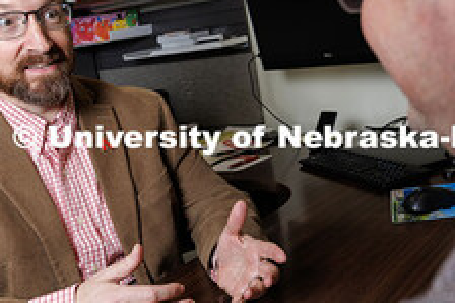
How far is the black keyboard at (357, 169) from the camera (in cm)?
179.4
